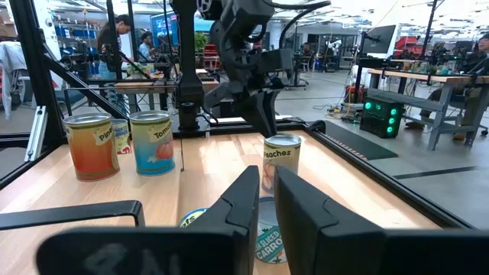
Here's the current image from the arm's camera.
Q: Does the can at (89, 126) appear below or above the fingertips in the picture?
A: above
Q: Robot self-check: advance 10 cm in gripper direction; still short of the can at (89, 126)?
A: yes
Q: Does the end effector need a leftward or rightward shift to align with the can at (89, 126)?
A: left
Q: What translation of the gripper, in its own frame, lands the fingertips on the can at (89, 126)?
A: left 25.3 cm; down 6.2 cm; forward 26.5 cm
